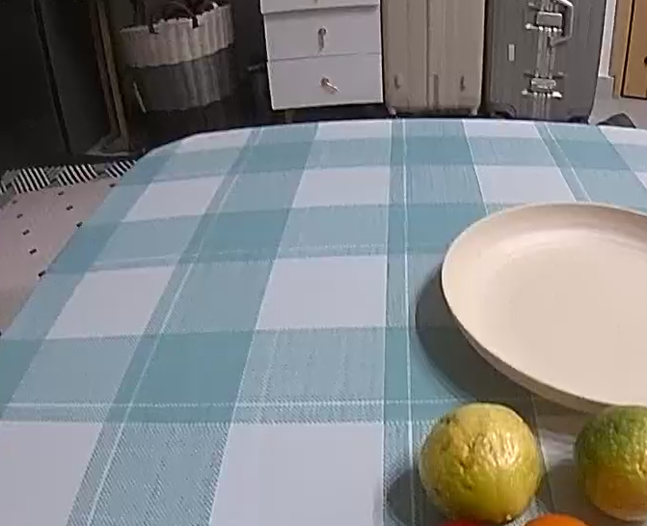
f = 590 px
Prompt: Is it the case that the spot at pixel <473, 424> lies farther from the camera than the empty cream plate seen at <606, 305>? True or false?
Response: False

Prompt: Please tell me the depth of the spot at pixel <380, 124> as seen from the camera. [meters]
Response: 0.616 meters

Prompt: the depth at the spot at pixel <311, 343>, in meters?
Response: 0.333 meters

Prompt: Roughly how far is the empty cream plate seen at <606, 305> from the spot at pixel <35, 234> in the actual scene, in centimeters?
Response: 158.4 centimeters

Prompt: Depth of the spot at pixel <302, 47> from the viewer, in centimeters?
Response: 171.1 centimeters

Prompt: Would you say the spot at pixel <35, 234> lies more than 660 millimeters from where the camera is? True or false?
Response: True

